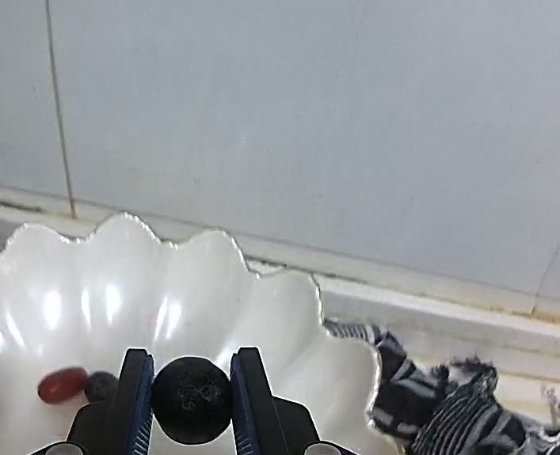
How far away from the viewer does the surface at <497, 252> sit?
=> 29.4 cm.
am i right that the surface at <407, 449> is further from camera than the surface at <93, 250>
=> No.
How far is the surface at <328, 305> from me, looking through this camera?
=> 32.3 cm.
Tell me the distance from the viewpoint to the surface at <131, 244>.
=> 30.2 cm.
